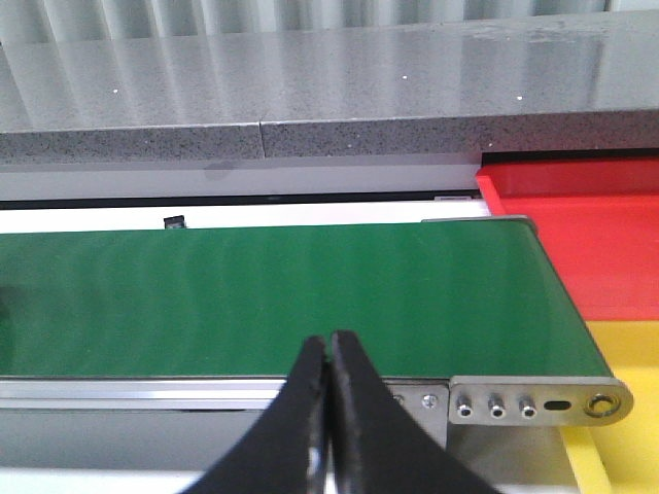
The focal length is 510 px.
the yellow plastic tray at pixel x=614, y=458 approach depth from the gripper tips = 0.11m.
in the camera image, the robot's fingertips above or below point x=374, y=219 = Below.
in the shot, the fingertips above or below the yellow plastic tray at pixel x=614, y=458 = Above.
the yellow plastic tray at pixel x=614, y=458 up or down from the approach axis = Down.
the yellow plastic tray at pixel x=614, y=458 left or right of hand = Right.
